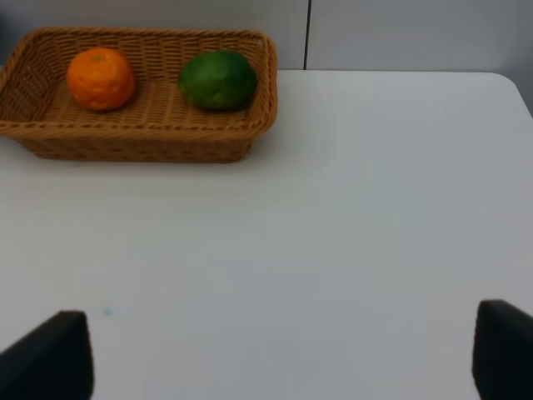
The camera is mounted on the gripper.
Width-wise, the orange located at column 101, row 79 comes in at 7.0 cm.
